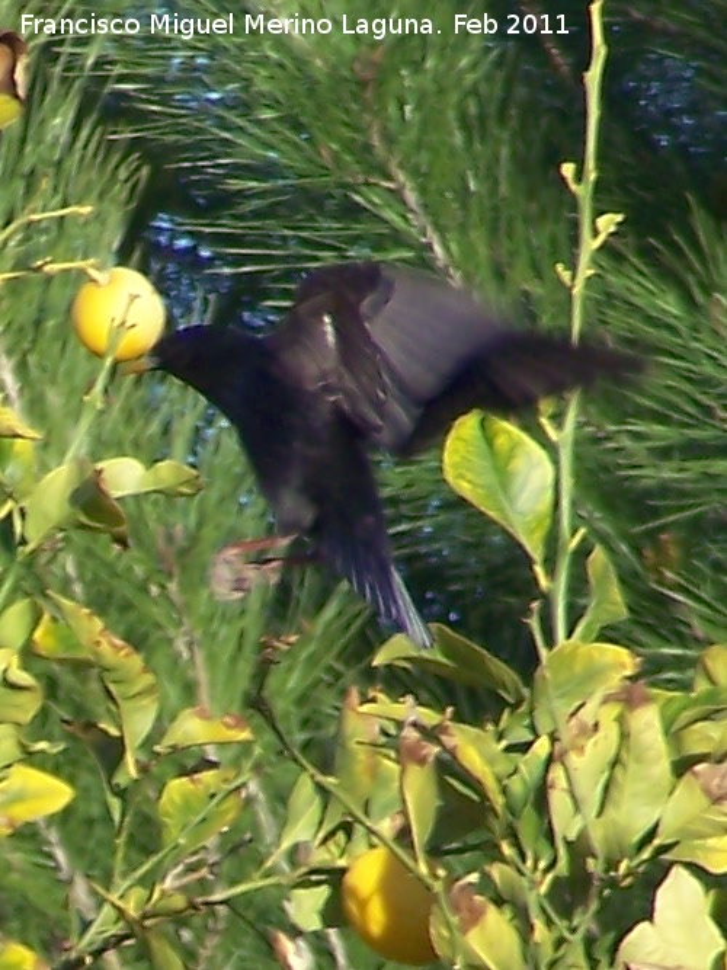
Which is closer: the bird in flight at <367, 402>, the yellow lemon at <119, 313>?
The yellow lemon is in front.

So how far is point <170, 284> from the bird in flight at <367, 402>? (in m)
Best guess: 0.532 m.

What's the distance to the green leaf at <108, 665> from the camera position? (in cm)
Estimated at 130.5 cm.

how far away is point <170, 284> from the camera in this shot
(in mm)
Roughly 2317 mm from the viewpoint.

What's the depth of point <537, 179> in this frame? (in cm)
It's about 211.2 cm away.

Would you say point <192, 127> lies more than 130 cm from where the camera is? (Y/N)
Y

